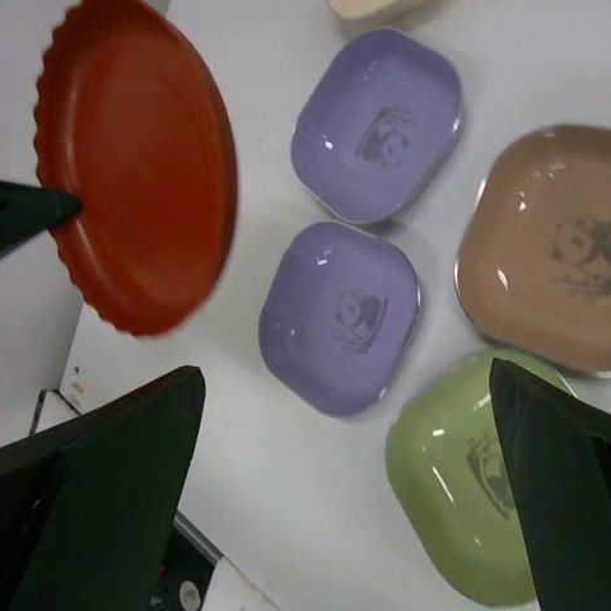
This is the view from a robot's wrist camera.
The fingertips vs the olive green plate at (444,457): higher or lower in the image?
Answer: Higher
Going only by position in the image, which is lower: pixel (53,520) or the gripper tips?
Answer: Pixel (53,520)
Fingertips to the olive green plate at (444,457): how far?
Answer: Approx. 24.7 centimeters
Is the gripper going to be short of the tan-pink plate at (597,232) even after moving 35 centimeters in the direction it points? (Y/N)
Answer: N
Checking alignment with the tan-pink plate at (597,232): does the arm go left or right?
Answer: Right
